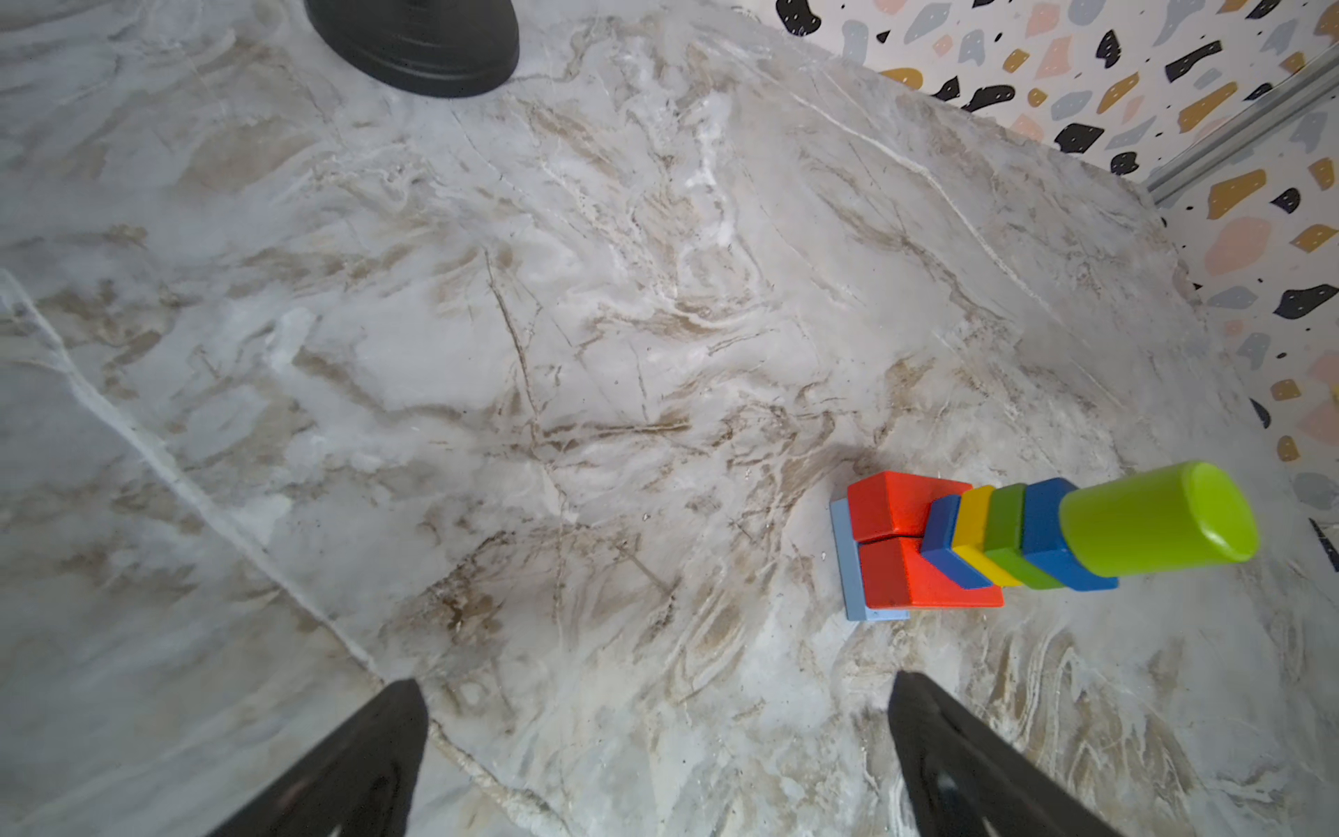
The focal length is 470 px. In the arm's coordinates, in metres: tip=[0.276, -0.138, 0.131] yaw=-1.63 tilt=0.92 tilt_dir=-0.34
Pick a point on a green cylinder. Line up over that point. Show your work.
Green cylinder: pixel (1169, 518)
Going straight down, the gripper lands at: (560, 685)
Error right in the image ~ 0.160 m
Error up in the image ~ 0.045 m
Image right, in the arm's axes = (cos(yaw), sin(yaw)) = (cos(-1.63), sin(-1.63)) = (-0.059, -0.998)
Image up, in the arm's axes = (-sin(yaw), cos(yaw)) = (0.998, -0.059)
Move = error right * image right + error up * image up = 0.160 * (-0.059, -0.998) + 0.045 * (0.998, -0.059) = (0.035, -0.162) m
Goal = tip + move = (0.276, -0.138) + (0.035, -0.162) = (0.311, -0.300) m
Distance to move = sqrt(0.035**2 + (-0.162)**2) = 0.166 m
Lined up already (within 0.02 m)? 0.166 >= 0.02, so no
